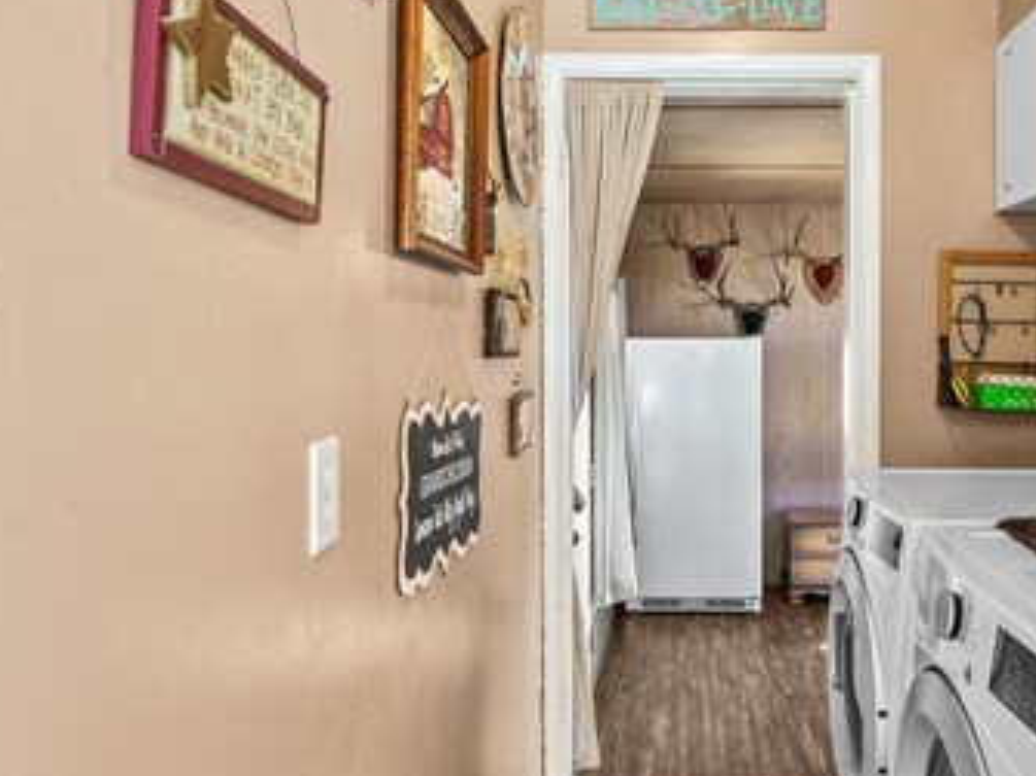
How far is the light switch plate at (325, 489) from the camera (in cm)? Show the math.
Endpoints: (323, 438), (323, 553)
Actual size: about 12.2 cm
Size in the image = 553 - 438 = 115 px
Focal length: about 970 px
Depth = focal length * actual size / size in the image = 970 * 12.2 / 115 = 102.9 cm
